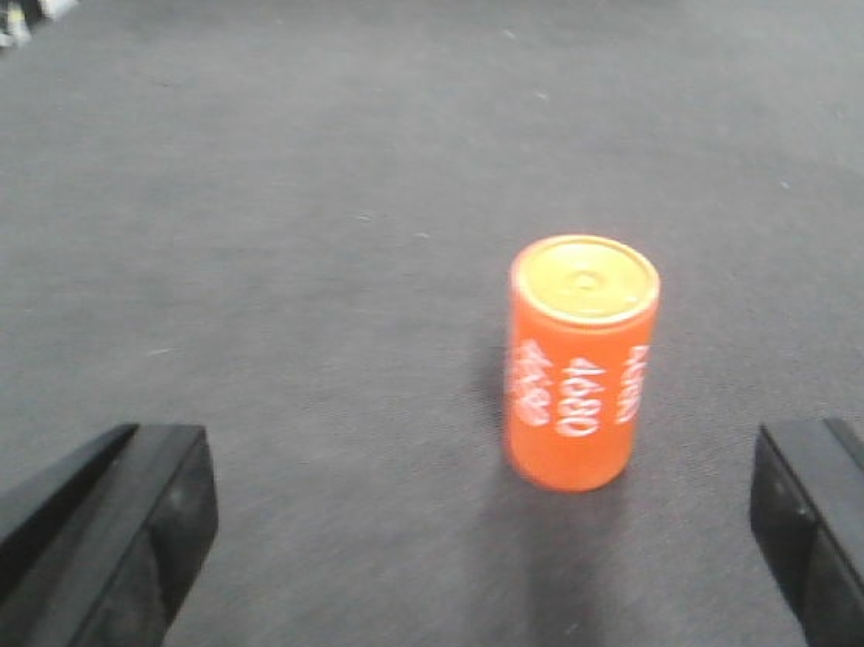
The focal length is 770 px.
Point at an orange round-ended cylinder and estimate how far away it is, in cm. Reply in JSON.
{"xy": [582, 291], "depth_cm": 23.6}
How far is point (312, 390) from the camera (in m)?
0.310
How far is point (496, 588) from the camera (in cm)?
24.3
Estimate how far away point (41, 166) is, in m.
0.453
